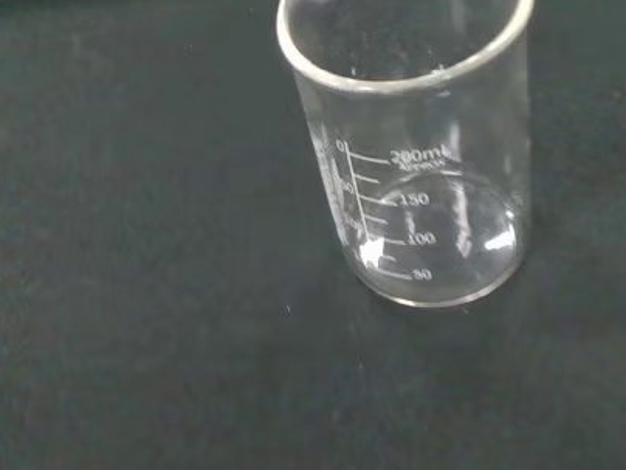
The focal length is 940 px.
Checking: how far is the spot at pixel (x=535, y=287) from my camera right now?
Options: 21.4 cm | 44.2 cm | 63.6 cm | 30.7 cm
30.7 cm
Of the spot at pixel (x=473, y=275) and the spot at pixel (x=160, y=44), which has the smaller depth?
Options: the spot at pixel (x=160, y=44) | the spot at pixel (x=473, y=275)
the spot at pixel (x=473, y=275)
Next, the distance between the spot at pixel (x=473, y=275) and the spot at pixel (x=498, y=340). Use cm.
2.2 cm
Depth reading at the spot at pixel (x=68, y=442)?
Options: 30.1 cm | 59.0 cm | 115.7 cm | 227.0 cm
30.1 cm
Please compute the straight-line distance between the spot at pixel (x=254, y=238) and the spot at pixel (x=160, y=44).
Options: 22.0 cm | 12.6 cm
12.6 cm
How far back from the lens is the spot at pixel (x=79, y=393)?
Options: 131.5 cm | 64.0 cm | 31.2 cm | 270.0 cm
31.2 cm
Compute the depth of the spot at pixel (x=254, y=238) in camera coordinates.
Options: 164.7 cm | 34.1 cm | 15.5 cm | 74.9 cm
34.1 cm
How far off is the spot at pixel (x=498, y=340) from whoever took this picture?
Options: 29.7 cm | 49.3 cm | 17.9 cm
29.7 cm
